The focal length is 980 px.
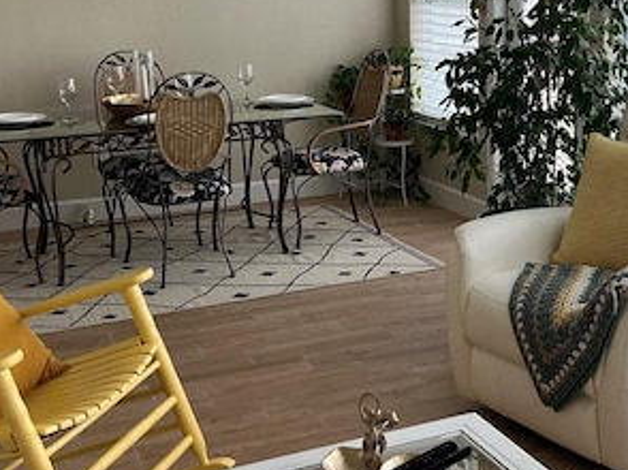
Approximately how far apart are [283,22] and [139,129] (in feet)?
5.61

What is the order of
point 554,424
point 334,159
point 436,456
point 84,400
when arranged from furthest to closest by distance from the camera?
point 334,159 > point 554,424 > point 84,400 > point 436,456

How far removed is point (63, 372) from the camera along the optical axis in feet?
8.69

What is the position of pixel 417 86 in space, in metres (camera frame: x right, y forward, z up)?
(0.68, 6.30, 0.97)

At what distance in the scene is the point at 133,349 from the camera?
105 inches

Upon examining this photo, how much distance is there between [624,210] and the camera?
306cm

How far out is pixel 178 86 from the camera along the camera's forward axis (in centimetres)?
528

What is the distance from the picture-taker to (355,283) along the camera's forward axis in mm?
4730

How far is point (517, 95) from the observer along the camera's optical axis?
3.75 m

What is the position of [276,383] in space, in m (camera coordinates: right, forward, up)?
(-0.13, 3.62, -0.54)

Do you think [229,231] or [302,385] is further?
[229,231]

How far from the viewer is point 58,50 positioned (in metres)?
5.78

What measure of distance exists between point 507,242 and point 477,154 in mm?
859

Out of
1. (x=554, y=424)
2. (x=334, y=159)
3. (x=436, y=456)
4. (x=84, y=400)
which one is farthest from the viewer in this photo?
(x=334, y=159)

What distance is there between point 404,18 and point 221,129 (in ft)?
7.40

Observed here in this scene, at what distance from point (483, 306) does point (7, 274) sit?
116 inches

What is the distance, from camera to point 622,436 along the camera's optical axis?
8.71ft

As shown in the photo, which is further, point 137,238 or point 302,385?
point 137,238

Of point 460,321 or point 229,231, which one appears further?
point 229,231

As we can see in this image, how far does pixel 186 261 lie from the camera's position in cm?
521

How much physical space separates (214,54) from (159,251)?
1431mm

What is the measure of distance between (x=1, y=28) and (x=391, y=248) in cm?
257

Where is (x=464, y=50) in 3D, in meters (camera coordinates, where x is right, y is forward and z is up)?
(0.90, 5.78, 1.11)
